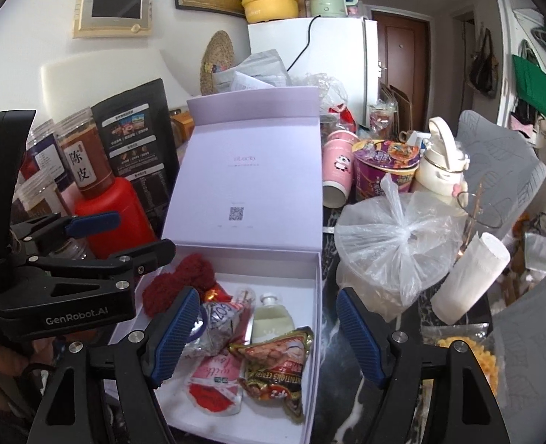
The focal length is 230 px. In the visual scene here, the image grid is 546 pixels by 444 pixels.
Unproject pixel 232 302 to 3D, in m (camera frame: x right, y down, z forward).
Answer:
(-0.046, 0.093, 0.251)

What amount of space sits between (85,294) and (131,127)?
313 millimetres

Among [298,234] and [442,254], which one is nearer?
[442,254]

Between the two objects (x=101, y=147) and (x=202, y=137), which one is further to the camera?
(x=202, y=137)

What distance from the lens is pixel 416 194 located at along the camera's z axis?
25.0 centimetres

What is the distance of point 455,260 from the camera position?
0.645 feet

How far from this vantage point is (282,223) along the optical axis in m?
0.288

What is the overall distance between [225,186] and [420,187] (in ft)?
1.082

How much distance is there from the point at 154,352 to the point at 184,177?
1.028ft

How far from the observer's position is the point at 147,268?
0.126m

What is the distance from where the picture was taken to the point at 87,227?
6.03 inches

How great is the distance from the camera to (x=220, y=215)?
0.994ft

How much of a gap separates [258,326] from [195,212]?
0.176 meters

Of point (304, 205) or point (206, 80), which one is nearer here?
point (304, 205)

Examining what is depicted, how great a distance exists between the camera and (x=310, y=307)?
0.887 ft

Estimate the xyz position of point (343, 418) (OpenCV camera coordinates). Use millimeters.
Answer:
(74, 199, 163)

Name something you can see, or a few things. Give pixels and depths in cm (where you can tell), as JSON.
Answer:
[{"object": "small white pouch", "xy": [271, 319], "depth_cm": 24.3}, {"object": "white roll", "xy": [471, 278]}, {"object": "pink pouch", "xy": [215, 387], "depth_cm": 19.1}, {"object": "open lilac gift box", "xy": [312, 308]}, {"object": "tub", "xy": [396, 249], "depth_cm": 20.9}, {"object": "silver-purple snack pouch", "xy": [217, 327], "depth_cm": 20.2}]

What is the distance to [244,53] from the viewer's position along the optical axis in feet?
2.782
